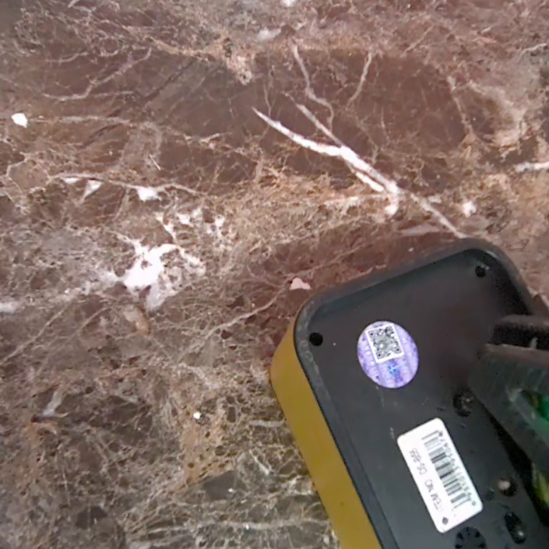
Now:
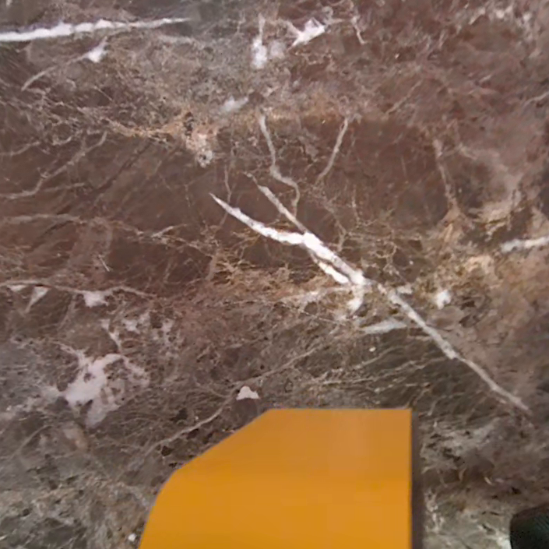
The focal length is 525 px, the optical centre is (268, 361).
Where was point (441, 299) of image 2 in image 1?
[467, 209]
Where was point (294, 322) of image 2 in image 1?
[338, 222]
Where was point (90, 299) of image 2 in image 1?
[143, 194]
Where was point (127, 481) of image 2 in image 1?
[189, 362]
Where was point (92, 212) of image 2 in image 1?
[141, 117]
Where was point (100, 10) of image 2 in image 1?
out of view
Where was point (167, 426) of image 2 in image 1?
[225, 312]
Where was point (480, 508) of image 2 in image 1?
hidden
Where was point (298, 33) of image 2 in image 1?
out of view
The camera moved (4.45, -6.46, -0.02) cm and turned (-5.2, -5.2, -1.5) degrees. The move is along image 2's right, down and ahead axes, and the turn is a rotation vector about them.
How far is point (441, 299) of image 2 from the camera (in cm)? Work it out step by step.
Same point in image 1: (467, 209)
Lens distortion: small, but non-square pixels can throw off triangulation
Depth by eye: about 24.6 cm
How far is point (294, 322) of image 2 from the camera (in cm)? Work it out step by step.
Same point in image 1: (338, 222)
Lens distortion: small, but non-square pixels can throw off triangulation
Depth by eye: about 23.4 cm
